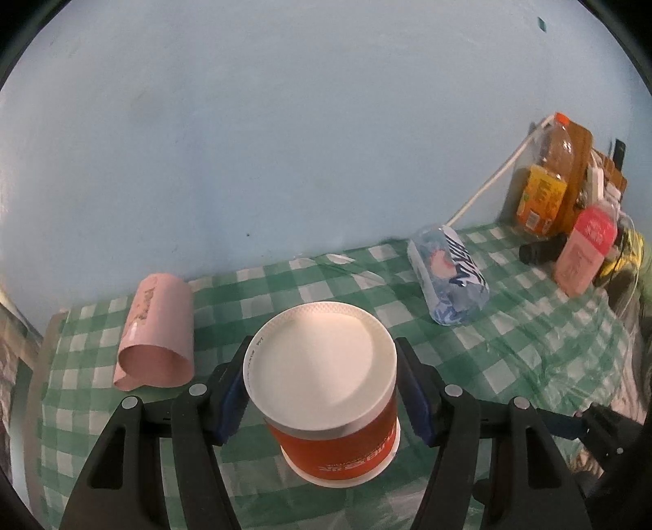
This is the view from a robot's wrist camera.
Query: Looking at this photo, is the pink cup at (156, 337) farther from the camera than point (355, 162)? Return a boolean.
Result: False
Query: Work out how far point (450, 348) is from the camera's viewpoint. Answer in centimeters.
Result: 23 cm.
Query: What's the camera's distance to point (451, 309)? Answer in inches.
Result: 9 in.
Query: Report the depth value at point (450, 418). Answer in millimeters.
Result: 61 mm.
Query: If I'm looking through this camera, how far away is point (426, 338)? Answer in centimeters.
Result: 24 cm.
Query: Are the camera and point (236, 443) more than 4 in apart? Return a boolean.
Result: True
